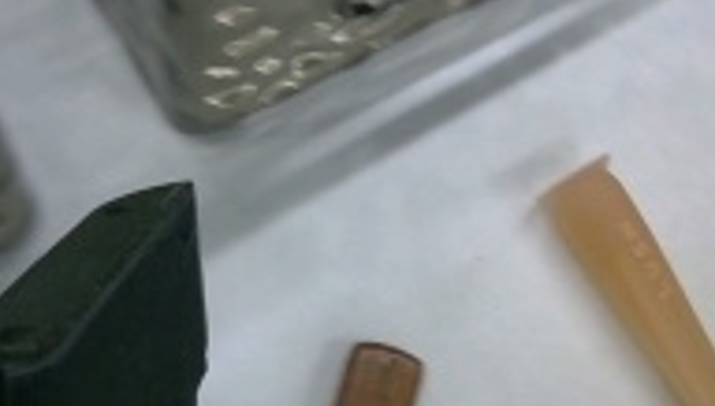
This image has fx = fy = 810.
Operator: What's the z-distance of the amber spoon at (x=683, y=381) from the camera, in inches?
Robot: The camera is 7.3 in from the amber spoon at (x=683, y=381).
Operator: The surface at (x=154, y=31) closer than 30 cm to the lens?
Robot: yes
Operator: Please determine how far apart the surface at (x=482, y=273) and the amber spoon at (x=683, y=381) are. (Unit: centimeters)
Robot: Best guess: 5.4 cm.
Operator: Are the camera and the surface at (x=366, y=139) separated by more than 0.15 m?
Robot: yes
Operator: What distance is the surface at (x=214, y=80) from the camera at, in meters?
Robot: Its depth is about 0.165 m.
